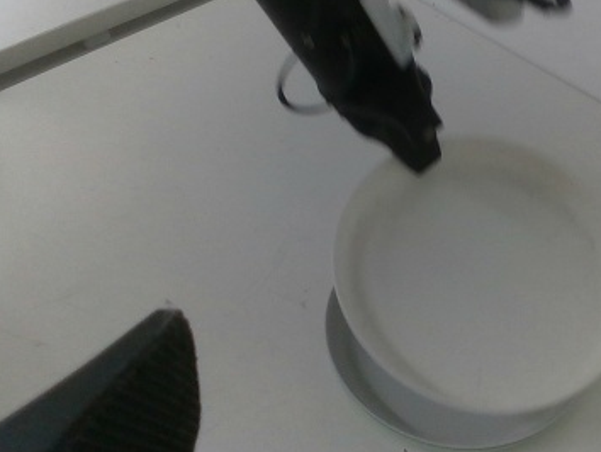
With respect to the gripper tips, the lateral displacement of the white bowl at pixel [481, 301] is 5.4 cm to the right.
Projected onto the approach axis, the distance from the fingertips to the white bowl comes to 34.9 cm.
